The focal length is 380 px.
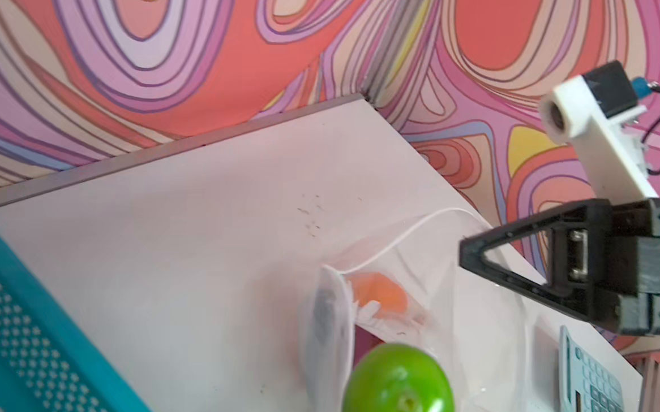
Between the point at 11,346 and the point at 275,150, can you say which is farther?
the point at 275,150

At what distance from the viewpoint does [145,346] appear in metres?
0.395

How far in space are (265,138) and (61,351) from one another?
39.8 cm

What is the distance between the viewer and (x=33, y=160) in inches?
18.81

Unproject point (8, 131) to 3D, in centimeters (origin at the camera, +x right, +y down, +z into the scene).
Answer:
(-31.7, -7.0, 44.1)

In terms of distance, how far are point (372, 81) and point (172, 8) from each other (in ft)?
1.517

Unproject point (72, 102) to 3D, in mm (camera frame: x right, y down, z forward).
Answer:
(-272, -105, 462)

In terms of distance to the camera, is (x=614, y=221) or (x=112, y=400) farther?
(x=112, y=400)

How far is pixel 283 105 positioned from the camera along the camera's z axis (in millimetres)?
697

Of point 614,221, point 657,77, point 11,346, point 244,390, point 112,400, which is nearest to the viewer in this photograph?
point 614,221

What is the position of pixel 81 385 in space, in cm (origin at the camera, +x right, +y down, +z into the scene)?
(-16.2, 11.3, 28.5)

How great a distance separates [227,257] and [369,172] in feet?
0.937

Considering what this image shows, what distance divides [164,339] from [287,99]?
1.391ft

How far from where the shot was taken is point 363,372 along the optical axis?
0.074 m

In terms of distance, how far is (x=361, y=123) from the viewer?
2.417ft

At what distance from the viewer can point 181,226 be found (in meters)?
0.487

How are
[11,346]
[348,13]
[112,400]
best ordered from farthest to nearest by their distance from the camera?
1. [348,13]
2. [11,346]
3. [112,400]

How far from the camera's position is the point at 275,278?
1.569 feet

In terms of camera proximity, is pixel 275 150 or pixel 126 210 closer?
pixel 126 210

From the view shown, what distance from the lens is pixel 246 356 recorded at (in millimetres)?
413

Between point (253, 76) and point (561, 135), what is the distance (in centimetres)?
48.3

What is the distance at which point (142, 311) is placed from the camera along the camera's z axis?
41.5 cm

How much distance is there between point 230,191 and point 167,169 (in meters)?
0.080
